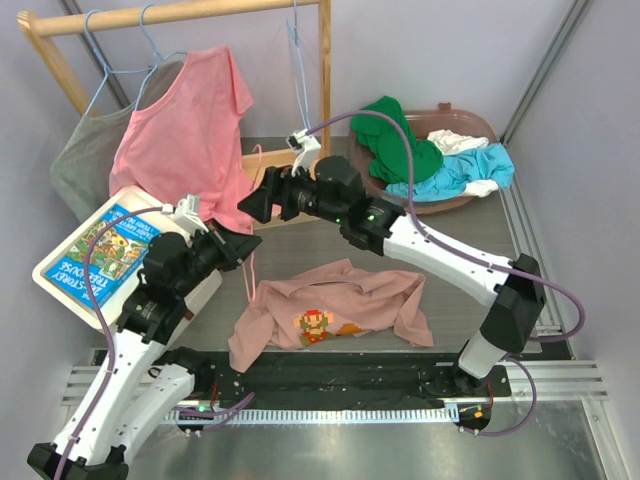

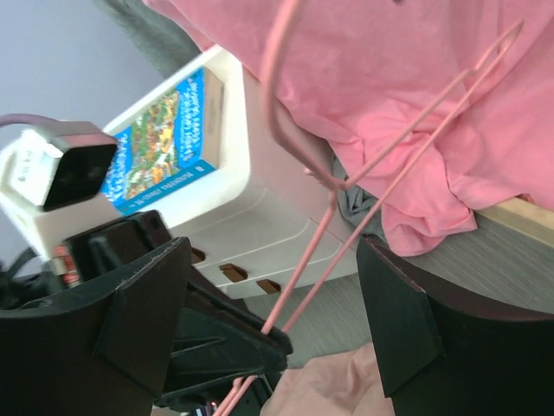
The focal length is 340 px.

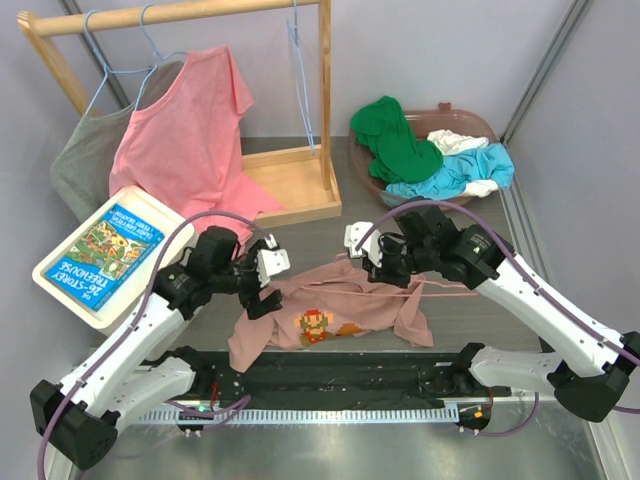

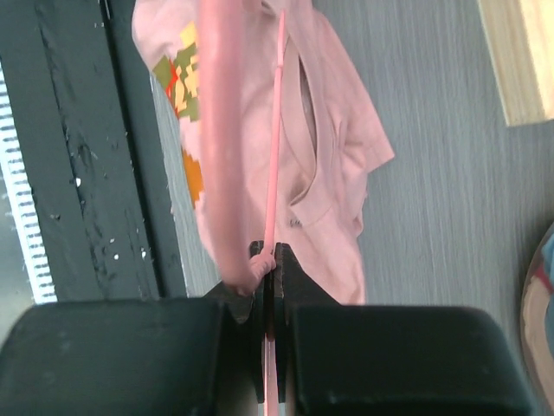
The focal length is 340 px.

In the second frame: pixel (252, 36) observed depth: 328 mm.
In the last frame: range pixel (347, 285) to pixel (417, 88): 231 mm.
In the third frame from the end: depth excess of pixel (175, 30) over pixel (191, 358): 189 mm.
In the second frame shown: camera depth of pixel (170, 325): 124 mm.
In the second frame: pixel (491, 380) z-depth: 60 mm.
